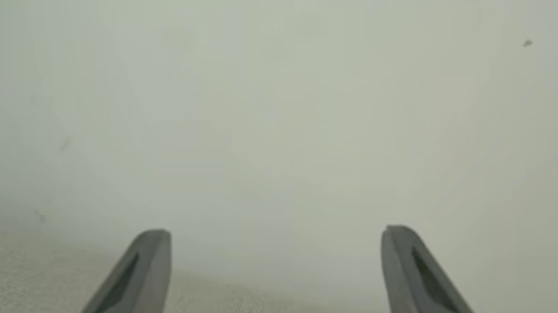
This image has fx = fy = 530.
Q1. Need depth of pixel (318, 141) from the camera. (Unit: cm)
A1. About 49.8 centimetres

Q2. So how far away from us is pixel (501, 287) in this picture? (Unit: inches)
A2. About 20.6 inches

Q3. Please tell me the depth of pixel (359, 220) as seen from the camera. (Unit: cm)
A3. About 51.8 centimetres

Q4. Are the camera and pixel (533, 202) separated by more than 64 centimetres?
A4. No

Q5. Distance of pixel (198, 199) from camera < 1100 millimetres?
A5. Yes

